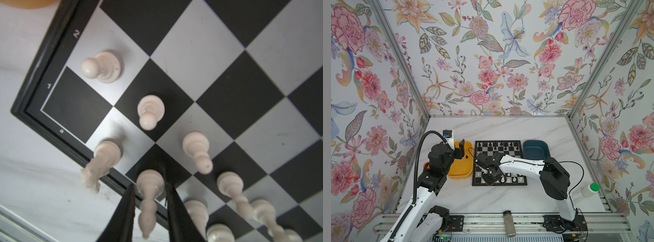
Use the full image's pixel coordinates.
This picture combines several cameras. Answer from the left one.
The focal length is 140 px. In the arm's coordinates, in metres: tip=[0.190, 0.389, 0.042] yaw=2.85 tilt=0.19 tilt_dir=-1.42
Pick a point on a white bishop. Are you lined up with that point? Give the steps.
White bishop: at (149, 188)
Where the gripper would land: (147, 191)
Error right in the image ≈ 0.002 m
Error up in the image ≈ 0.008 m
Image right, in the arm's axes = (cos(yaw), sin(yaw)) = (cos(2.85), sin(2.85)) = (-0.958, 0.287)
Image up, in the arm's axes = (-sin(yaw), cos(yaw)) = (-0.287, -0.958)
Move = error right · image right + error up · image up = 0.002 · (-0.958, 0.287) + 0.008 · (-0.287, -0.958) = (-0.004, -0.007) m
New position = tip + move = (0.190, 0.389) + (-0.004, -0.007) = (0.186, 0.382) m
Length of the move = √((-0.004)² + (-0.007)²) = 0.008 m
Lined up (within 0.02 m)? 0.008 < 0.02, so yes
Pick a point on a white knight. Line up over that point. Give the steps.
White knight: at (103, 159)
Where the gripper would land: (147, 191)
Error right in the image ≈ -0.025 m
Error up in the image ≈ 0.029 m
Image right, in the arm's axes = (cos(yaw), sin(yaw)) = (cos(2.85), sin(2.85)) = (-0.958, 0.287)
Image up, in the arm's axes = (-sin(yaw), cos(yaw)) = (-0.287, -0.958)
Move = error right · image right + error up · image up = -0.025 · (-0.958, 0.287) + 0.029 · (-0.287, -0.958) = (0.016, -0.035) m
New position = tip + move = (0.190, 0.389) + (0.016, -0.035) = (0.206, 0.354) m
Length of the move = √(0.016² + (-0.035)²) = 0.038 m
Lined up before the move (within 0.02 m)? 0.038 ≥ 0.02, so no
